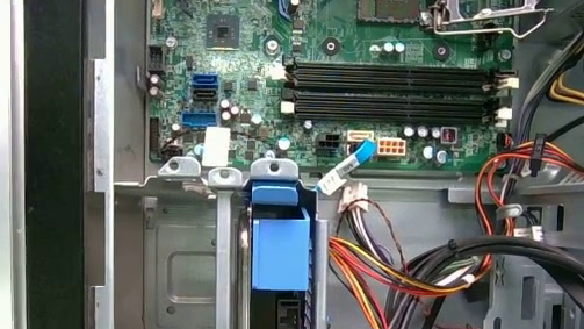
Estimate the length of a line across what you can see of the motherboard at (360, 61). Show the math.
True size: about 24.2 cm
Endpoints: (148, 61), (511, 61)
Apparent size = 511 - 148 = 363 px
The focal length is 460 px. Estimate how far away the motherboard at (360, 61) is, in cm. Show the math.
Distance from the camera = focal length * true size / apparent size = 460 * 24.2 / 363 = 30.7 cm
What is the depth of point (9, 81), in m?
0.32
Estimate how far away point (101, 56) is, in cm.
15.3
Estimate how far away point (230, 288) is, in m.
0.17
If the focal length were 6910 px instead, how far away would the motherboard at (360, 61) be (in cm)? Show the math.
Distance from the camera = focal length * true size / apparent size = 6910 * 24.2 / 363 = 460.7 cm
